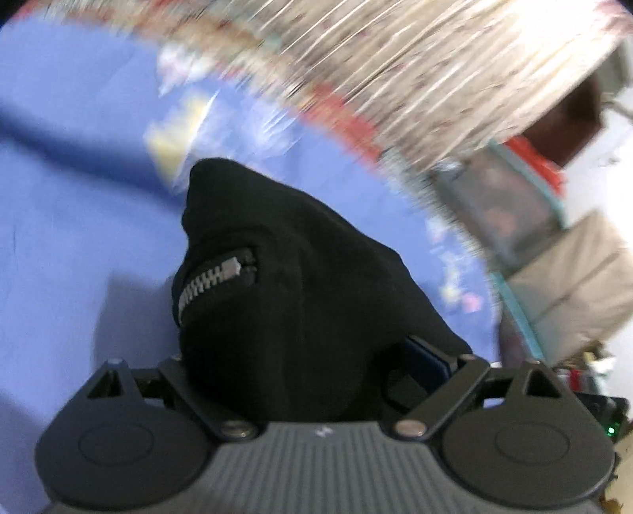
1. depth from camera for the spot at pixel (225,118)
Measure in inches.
Roughly 11.5 in from the viewpoint.
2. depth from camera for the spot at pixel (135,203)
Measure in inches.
Roughly 9.6 in from the viewpoint.
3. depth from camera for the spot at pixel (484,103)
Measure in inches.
Roughly 39.8 in from the viewpoint.
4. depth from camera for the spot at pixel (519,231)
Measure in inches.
Roughly 35.0 in from the viewpoint.
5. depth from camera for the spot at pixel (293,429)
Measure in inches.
Roughly 2.4 in from the viewpoint.
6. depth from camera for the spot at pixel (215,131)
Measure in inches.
Roughly 11.0 in from the viewpoint.
